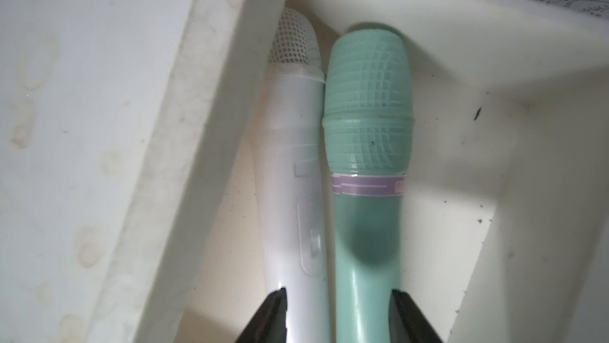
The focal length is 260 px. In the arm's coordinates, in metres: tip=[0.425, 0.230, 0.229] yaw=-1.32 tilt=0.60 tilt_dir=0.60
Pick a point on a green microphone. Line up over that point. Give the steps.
Green microphone: pixel (366, 112)
Where the gripper would land: (354, 282)
Error right in the image ≈ 0.007 m
Error up in the image ≈ 0.071 m
Image right, in the arm's axes = (cos(yaw), sin(yaw)) = (cos(-1.32), sin(-1.32)) = (0.248, -0.969)
Image up, in the arm's axes = (-sin(yaw), cos(yaw)) = (0.969, 0.248)
Move = error right · image right + error up · image up = 0.007 · (0.248, -0.969) + 0.071 · (0.969, 0.248) = (0.071, 0.011) m
New position = tip + move = (0.425, 0.230) + (0.071, 0.011) = (0.496, 0.241) m
Distance to move = √(0.071² + 0.011²) = 0.072 m
Lined up before the move (within 0.02 m)? 0.072 ≥ 0.02, so no
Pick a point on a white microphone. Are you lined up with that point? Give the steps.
White microphone: pixel (294, 171)
Where the gripper would land: (354, 282)
Error right in the image ≈ -0.028 m
Error up in the image ≈ 0.047 m
Image right, in the arm's axes = (cos(yaw), sin(yaw)) = (cos(-1.32), sin(-1.32)) = (0.248, -0.969)
Image up, in the arm's axes = (-sin(yaw), cos(yaw)) = (0.969, 0.248)
Move = error right · image right + error up · image up = -0.028 · (0.248, -0.969) + 0.047 · (0.969, 0.248) = (0.039, 0.039) m
New position = tip + move = (0.425, 0.230) + (0.039, 0.039) = (0.464, 0.269) m
Distance to move = √(0.039² + 0.039²) = 0.055 m
Lined up (within 0.02 m)? 0.055 ≥ 0.02, so no
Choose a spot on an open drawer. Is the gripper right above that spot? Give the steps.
Open drawer: pixel (441, 17)
Where the gripper would land: (354, 282)
Error right in the image ≈ 0.038 m
Error up in the image ≈ 0.103 m
Image right, in the arm's axes = (cos(yaw), sin(yaw)) = (cos(-1.32), sin(-1.32)) = (0.248, -0.969)
Image up, in the arm's axes = (-sin(yaw), cos(yaw)) = (0.969, 0.248)
Move = error right · image right + error up · image up = 0.038 · (0.248, -0.969) + 0.103 · (0.969, 0.248) = (0.109, -0.011) m
New position = tip + move = (0.425, 0.230) + (0.109, -0.011) = (0.534, 0.219) m
Distance to move = √(0.109² + (-0.011)²) = 0.110 m
Lined up (within 0.02 m)? 0.110 ≥ 0.02, so no
